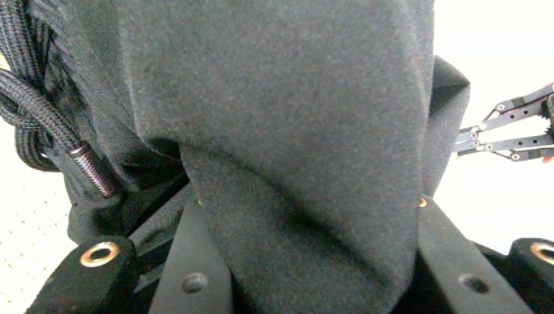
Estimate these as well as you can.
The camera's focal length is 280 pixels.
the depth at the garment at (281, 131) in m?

Around 0.057 meters

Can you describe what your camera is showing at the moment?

A bunched-up piece of dark fabric fills most of my view, with a cord looped at the upper left. My gripper's fingers are at the bottom edge, and another gripper-like jaw reaches in from the right. The background is mostly bright white, with a dotted pattern at the lower left.

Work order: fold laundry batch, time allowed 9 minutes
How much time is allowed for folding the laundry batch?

9 minutes

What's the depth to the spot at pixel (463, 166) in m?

Around 0.330 meters

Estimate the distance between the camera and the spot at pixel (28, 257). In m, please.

Around 0.261 meters

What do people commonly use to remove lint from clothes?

A lint roller

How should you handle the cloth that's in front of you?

Grip a fold of it firmly and lift slowly, keeping the loose cord from snagging on my fingers.

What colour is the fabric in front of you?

The fabric is dark grey, close to black.

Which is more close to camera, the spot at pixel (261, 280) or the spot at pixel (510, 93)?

The spot at pixel (261, 280)

